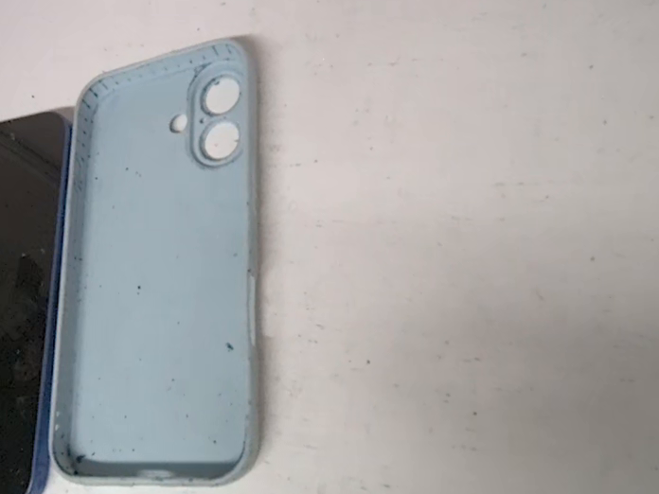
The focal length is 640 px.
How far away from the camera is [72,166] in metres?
0.248

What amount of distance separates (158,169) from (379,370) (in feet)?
0.363

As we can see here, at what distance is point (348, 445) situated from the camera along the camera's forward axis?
194 millimetres

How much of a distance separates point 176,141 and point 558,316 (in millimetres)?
144

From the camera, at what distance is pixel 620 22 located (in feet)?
0.741

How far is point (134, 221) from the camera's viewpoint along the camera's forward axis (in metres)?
0.237

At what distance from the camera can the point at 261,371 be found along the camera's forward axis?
20.7 cm

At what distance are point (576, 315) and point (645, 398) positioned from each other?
0.087 ft

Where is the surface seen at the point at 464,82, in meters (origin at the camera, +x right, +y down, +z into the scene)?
(0.041, -0.048, 0.229)

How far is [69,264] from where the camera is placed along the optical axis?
0.767ft

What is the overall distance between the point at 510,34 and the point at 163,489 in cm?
18.0

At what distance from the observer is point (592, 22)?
0.748 ft

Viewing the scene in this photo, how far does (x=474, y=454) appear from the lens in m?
0.188

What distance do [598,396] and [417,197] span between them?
7.6 cm

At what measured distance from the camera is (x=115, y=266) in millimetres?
232

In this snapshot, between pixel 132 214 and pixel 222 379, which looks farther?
pixel 132 214

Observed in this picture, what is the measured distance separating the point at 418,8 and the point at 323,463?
0.150 m

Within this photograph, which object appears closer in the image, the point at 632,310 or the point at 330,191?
the point at 632,310

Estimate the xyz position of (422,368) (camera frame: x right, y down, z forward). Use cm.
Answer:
(2.6, 3.5, 19.9)

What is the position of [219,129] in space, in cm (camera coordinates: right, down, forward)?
(-4.3, -4.0, 24.3)

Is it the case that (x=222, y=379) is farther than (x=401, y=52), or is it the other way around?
(x=401, y=52)
